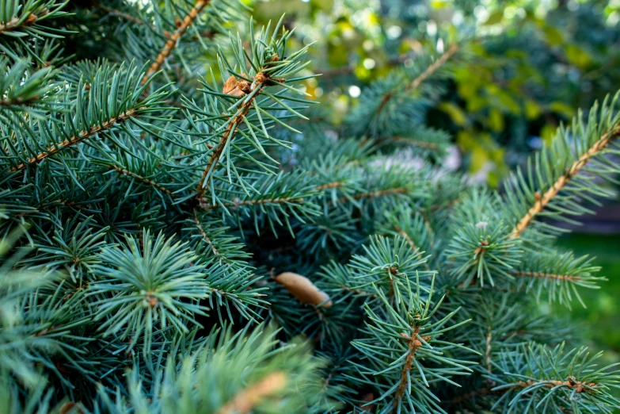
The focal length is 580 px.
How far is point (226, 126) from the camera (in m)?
0.377
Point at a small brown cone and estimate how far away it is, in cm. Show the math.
Location: (303, 289)
Endpoints: (278, 274), (331, 305)
Size in the image = √((331 − 278)² + (305 − 274)²) = 61 px
Physical size ≈ 5.0 cm
Distance from the camera = focal length × physical size ÷ size in the image = 580 × 5.0 ÷ 61 = 47.5 cm
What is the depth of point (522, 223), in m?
0.517
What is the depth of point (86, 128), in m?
0.376
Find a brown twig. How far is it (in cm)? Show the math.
Location: (76, 139)
Endpoints: (9, 170), (136, 109)
Size in the image = √((136 − 9)² + (170 − 109)²) = 141 px
Physical size ≈ 9.2 cm
Distance from the camera = focal length × physical size ÷ size in the image = 580 × 9.2 ÷ 141 = 37.8 cm
